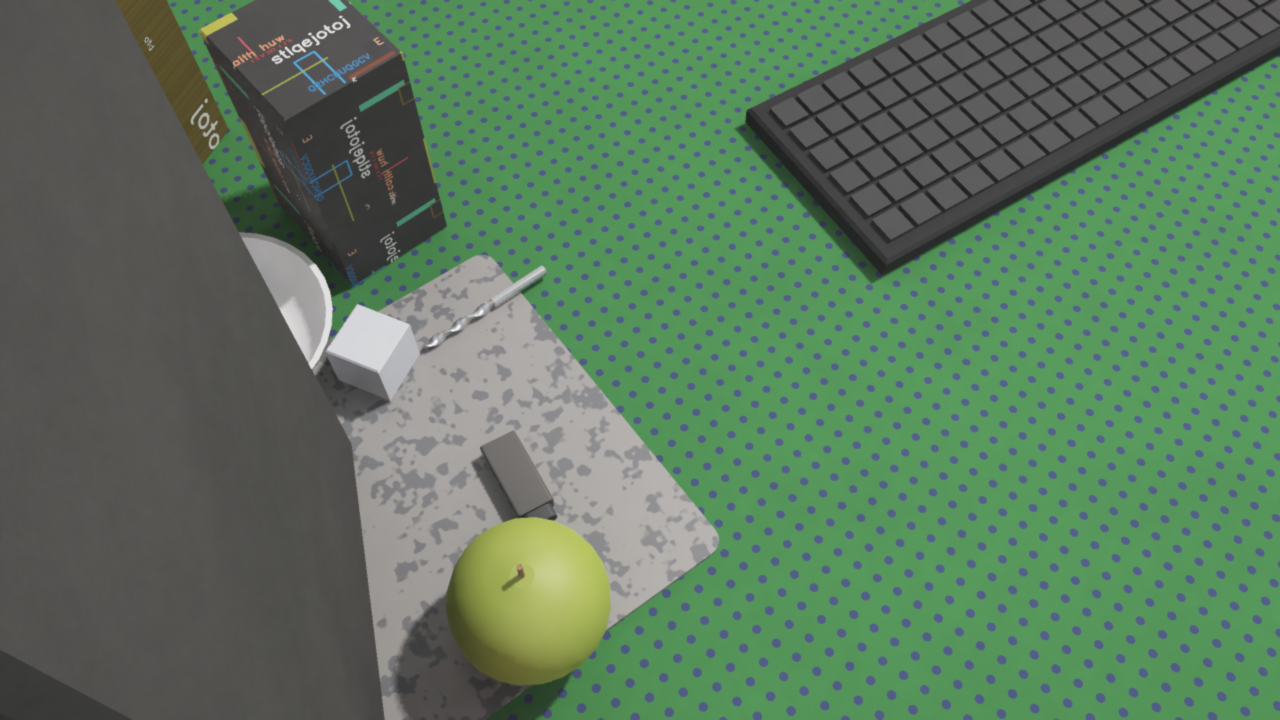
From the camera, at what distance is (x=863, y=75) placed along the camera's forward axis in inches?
25.35

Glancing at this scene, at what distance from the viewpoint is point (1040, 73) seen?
2.120 feet

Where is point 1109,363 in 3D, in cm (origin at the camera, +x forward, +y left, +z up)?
(56.5, -24.3, -0.2)

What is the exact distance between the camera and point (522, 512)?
511 millimetres

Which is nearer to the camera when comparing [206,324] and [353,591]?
[206,324]

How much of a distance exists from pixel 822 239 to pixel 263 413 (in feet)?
1.11

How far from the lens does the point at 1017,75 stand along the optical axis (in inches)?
25.50

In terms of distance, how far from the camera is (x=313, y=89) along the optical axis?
48.5cm

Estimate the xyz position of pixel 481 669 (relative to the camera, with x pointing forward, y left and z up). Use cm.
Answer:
(45.1, 6.6, -12.8)

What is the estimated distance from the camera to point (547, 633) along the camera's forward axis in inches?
17.14

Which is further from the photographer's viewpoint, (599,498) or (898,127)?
(898,127)

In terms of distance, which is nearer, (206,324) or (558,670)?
(206,324)

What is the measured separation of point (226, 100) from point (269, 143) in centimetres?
15.2

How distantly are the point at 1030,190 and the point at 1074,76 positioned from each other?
87mm

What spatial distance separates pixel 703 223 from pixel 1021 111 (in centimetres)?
19.7

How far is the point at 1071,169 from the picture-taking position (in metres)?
0.63

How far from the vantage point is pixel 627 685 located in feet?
1.59
